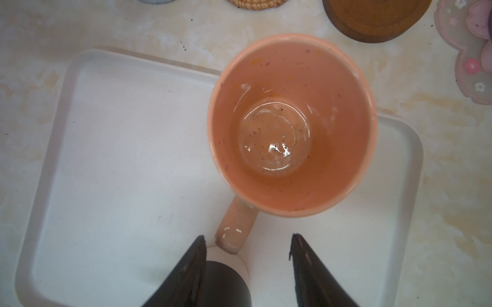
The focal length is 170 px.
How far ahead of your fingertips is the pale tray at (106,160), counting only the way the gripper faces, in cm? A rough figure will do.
10 cm

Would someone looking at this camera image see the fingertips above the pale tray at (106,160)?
no

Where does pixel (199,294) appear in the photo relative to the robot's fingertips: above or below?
below

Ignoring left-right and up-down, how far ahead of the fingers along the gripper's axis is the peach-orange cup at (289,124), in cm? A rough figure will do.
10 cm

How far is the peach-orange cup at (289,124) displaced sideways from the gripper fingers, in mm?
42 mm to the right

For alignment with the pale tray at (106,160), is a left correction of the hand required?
yes

